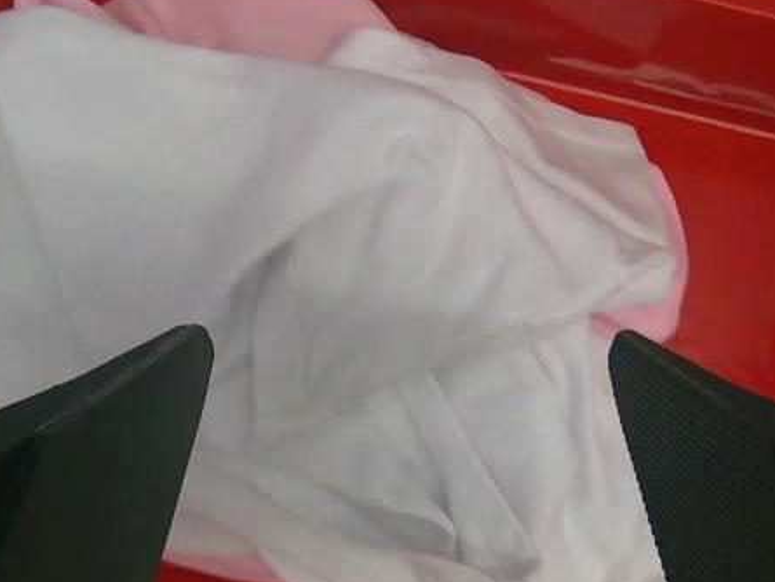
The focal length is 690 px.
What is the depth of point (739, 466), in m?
0.091
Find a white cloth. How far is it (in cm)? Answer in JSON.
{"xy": [396, 234], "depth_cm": 21.3}
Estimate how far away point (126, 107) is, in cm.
21.3
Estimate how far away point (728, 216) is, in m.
0.297
